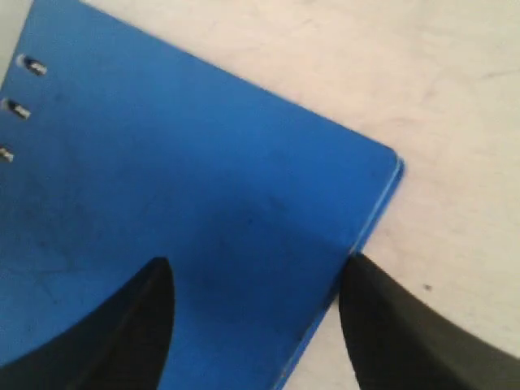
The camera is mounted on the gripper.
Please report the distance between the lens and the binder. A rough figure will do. approx. 143 mm
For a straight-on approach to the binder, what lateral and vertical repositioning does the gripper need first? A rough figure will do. 41 mm left; 30 mm up
